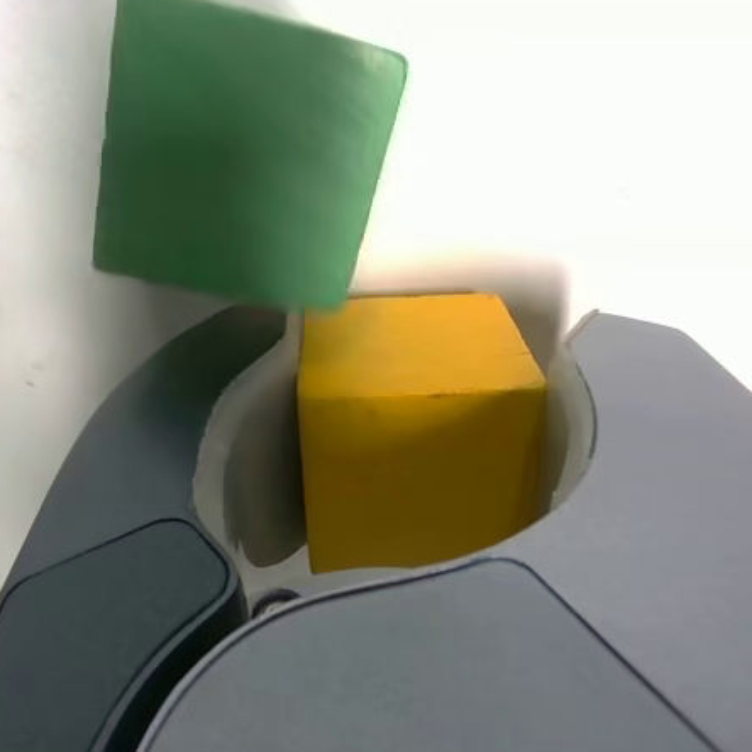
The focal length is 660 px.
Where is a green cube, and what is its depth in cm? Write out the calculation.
Position in the image: (249, 122)
Endpoints: (201, 290), (267, 18)
Size in the image = sqrt((267 - 201)^2 + (290 - 18)^2) = 280 px
Actual size ≈ 3.9 cm
Distance = focal length * actual size / size in the image = 660 * 3.9 / 280 = 9.2 cm
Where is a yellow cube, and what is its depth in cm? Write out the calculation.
Position in the image: (419, 387)
Endpoints: (300, 437), (542, 423)
Size in the image = sqrt((542 - 300)^2 + (437 - 423)^2) = 242 px
Actual size ≈ 3.8 cm
Distance = focal length * actual size / size in the image = 660 * 3.8 / 242 = 10.4 cm
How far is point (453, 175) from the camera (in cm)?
13.7
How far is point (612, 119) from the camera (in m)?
0.133
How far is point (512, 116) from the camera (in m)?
0.132
